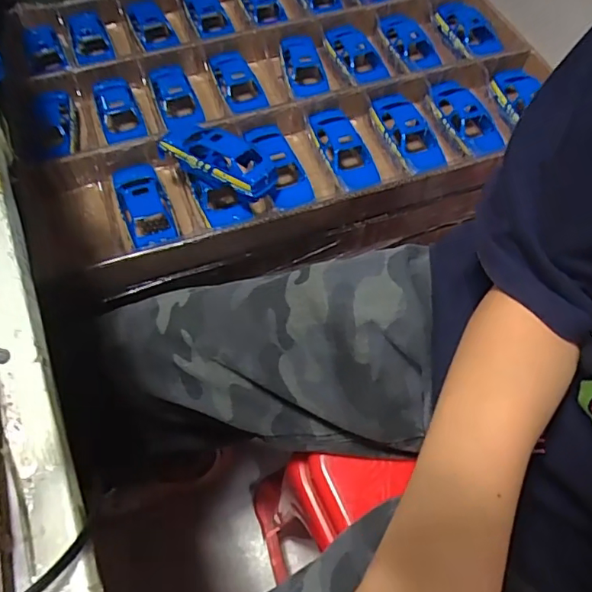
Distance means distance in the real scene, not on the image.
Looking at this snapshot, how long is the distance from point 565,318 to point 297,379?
0.781 ft

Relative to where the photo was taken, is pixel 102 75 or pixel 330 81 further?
pixel 330 81

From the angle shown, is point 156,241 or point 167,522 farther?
point 167,522

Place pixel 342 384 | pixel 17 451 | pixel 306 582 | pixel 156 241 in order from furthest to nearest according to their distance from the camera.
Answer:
pixel 156 241 → pixel 342 384 → pixel 306 582 → pixel 17 451

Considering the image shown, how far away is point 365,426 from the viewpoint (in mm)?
465

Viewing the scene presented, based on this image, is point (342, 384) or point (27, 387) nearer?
point (27, 387)

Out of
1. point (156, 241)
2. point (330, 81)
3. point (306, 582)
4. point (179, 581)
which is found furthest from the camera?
point (179, 581)

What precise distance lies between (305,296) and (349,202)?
0.451 ft

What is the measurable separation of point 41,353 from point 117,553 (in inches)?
28.85

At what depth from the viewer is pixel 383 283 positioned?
457 millimetres

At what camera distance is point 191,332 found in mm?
464

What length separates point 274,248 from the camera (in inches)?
22.35

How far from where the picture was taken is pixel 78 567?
201 mm

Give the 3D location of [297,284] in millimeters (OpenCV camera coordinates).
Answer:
(1, -10, 474)

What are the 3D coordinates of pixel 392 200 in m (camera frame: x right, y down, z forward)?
(0.106, -0.105, 0.573)

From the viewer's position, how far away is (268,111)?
23.77 inches

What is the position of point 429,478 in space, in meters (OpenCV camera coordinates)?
(0.055, 0.076, 0.217)

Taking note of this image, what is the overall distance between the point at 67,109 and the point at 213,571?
754 mm

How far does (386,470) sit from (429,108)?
0.43 metres

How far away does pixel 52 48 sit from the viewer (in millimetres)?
663

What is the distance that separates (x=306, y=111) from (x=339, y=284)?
0.26 meters

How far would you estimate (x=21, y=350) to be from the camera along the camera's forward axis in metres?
0.25

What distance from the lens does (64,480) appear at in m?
0.22
